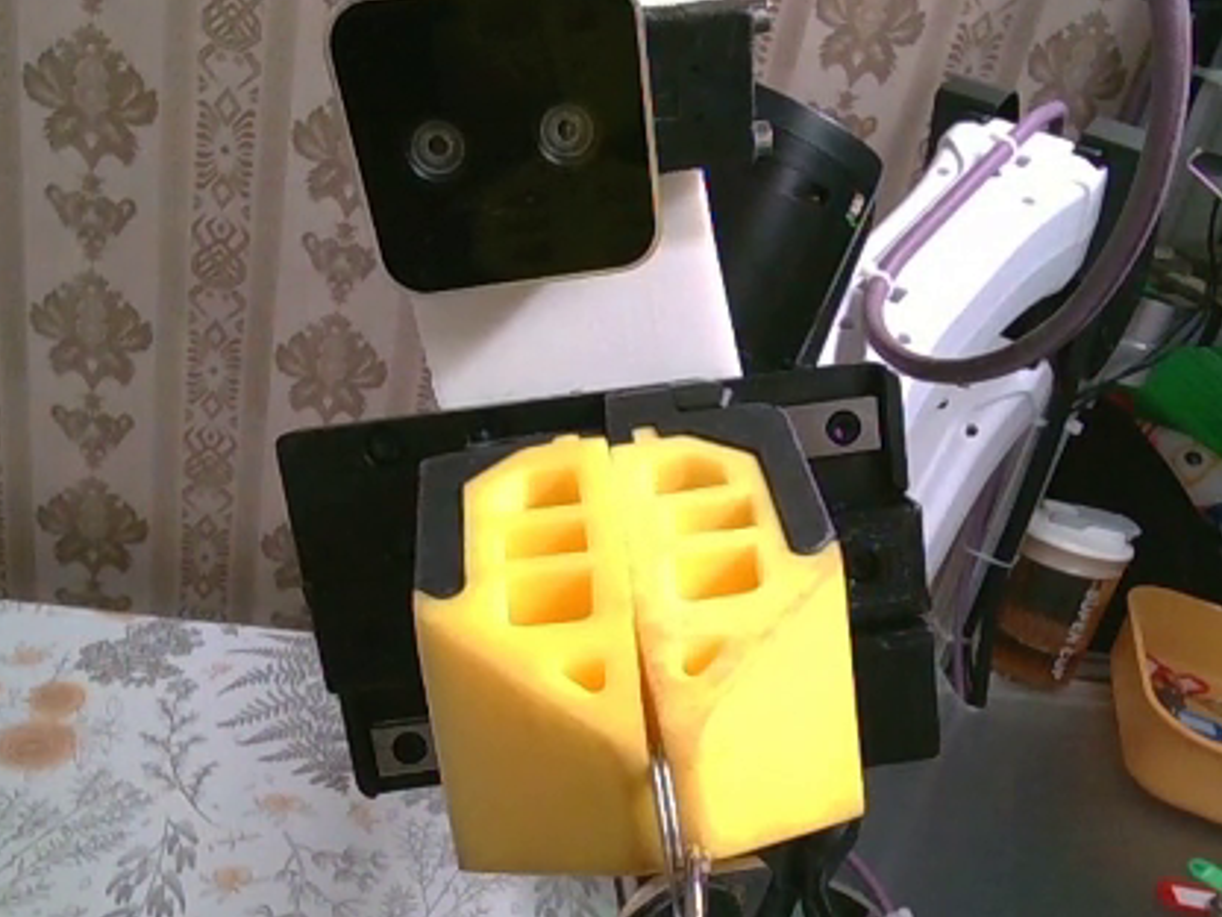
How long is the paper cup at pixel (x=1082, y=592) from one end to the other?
~14.2 cm.
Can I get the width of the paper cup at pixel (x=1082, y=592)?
~7.7 cm.
